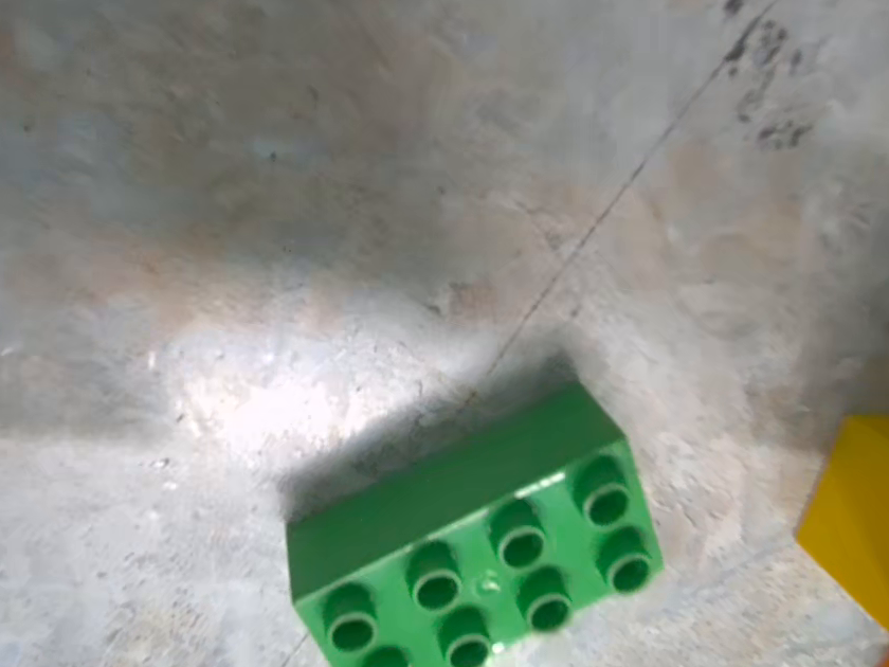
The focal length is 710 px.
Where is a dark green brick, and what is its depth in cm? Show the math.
Pixel: (470, 554)
Edges: (313, 633), (636, 472)
Apparent size = sqrt((636 - 313)^2 + (633 - 472)^2) = 361 px
Physical size: about 6.1 cm
Depth = focal length * physical size / apparent size = 710 * 6.1 / 361 = 12.0 cm
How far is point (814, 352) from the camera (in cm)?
14.5
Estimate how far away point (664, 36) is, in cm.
11.5
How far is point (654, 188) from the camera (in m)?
0.125
